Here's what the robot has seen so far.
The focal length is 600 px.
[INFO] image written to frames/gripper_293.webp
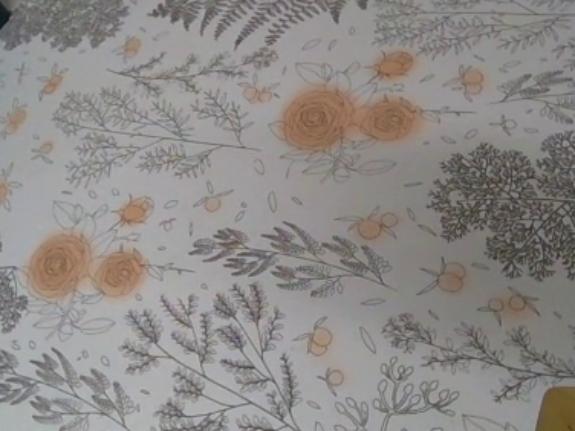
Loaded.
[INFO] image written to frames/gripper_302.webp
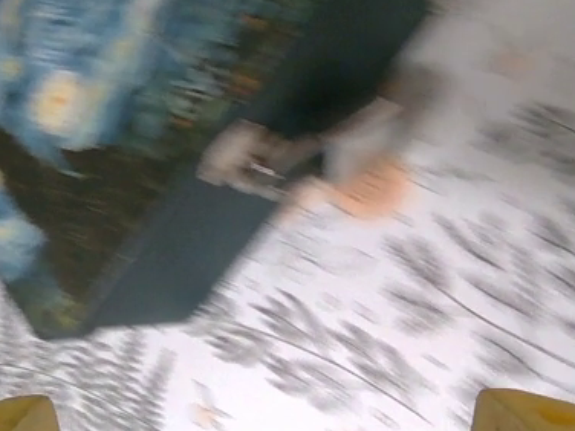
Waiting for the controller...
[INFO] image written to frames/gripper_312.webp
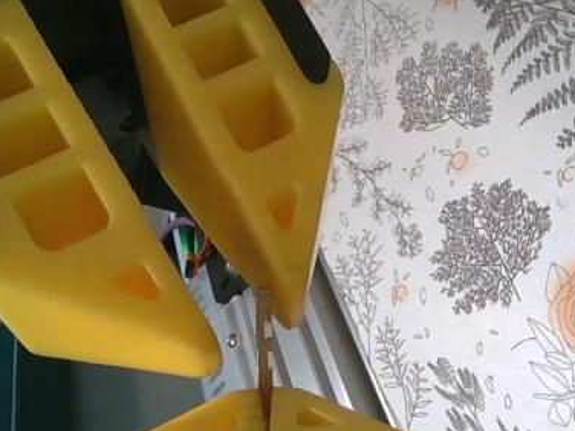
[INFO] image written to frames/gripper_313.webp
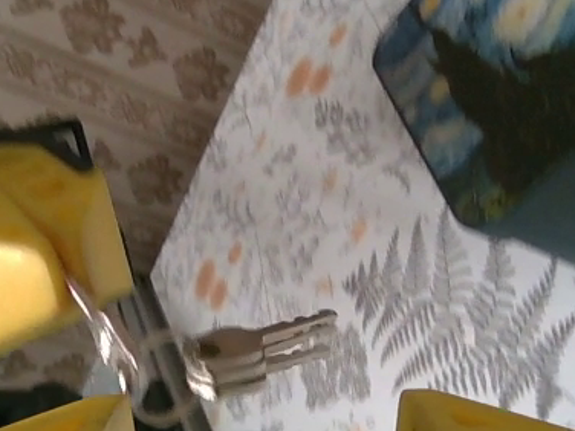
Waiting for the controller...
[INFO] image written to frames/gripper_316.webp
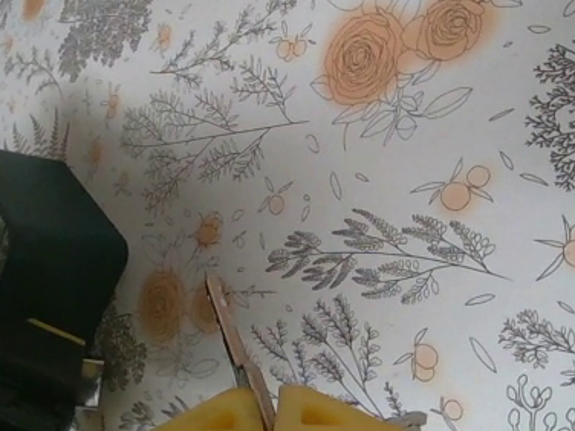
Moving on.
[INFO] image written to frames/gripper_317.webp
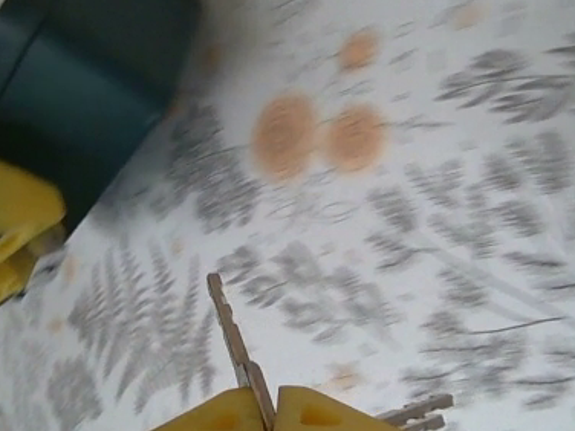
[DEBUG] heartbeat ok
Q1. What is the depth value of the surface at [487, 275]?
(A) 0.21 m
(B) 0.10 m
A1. A

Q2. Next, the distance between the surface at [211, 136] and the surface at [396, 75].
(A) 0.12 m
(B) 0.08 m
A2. A

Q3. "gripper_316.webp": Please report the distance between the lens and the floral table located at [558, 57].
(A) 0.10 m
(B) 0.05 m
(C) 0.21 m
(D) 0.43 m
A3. C

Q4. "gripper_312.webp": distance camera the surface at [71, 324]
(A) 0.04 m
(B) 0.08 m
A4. B

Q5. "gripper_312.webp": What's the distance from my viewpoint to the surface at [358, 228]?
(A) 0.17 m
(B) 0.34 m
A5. B

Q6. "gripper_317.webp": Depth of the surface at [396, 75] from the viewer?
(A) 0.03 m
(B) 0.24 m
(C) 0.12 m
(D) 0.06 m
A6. B

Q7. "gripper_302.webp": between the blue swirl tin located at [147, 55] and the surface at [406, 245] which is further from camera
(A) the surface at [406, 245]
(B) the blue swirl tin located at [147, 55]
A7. A

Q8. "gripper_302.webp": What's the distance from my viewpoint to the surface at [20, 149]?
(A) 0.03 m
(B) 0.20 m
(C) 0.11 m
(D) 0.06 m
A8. B

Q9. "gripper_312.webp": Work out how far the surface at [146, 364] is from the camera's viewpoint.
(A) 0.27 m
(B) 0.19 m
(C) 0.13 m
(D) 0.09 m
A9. D

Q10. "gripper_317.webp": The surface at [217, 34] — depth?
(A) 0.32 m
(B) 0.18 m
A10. A

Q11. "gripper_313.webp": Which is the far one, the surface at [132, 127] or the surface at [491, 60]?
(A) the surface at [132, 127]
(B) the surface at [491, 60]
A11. A

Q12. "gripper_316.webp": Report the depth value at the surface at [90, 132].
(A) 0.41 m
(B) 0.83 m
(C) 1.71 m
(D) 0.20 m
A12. A

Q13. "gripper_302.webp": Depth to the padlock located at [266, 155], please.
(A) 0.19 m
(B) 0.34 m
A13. A

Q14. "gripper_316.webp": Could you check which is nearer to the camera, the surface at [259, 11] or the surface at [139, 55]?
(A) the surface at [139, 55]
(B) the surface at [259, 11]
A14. B

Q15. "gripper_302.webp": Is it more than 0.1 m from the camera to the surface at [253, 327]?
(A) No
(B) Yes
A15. B

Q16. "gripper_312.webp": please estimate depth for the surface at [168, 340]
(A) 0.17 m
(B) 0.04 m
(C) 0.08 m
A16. C

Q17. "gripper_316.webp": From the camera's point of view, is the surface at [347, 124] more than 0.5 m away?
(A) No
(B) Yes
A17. A

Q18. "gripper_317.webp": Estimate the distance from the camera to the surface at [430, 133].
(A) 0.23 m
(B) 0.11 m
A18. A

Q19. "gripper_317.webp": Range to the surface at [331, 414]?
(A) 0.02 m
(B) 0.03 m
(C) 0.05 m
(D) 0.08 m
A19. D

